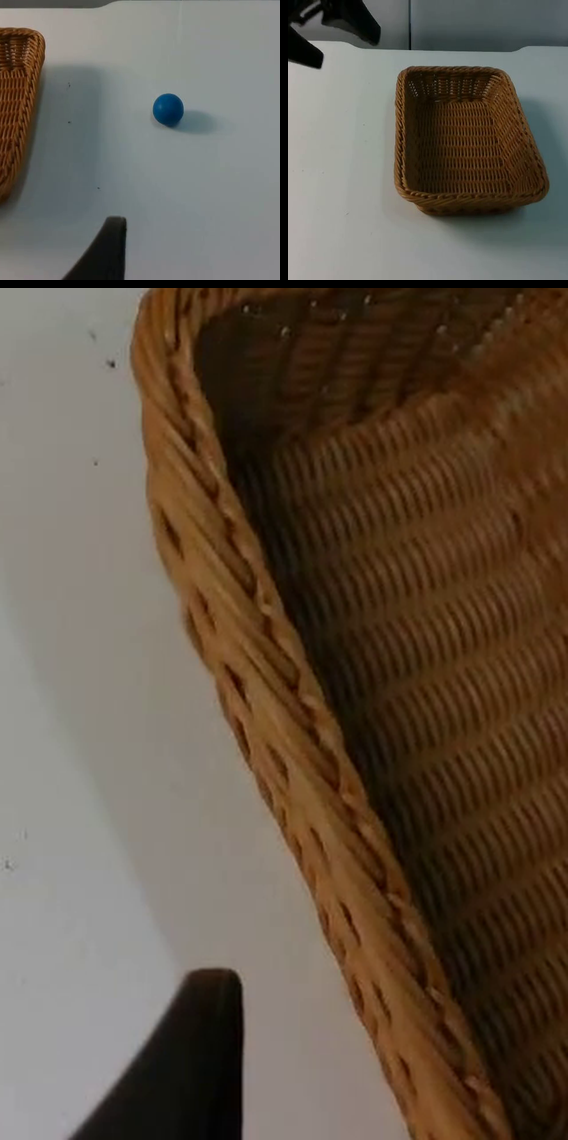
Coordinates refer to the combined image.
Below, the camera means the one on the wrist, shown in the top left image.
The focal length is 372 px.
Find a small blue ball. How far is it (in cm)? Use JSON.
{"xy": [167, 108], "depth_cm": 49.1}
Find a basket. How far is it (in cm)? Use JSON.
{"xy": [28, 90], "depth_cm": 48.8}
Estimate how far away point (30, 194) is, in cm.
44.9
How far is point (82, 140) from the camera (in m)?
0.506
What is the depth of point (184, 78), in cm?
58.9
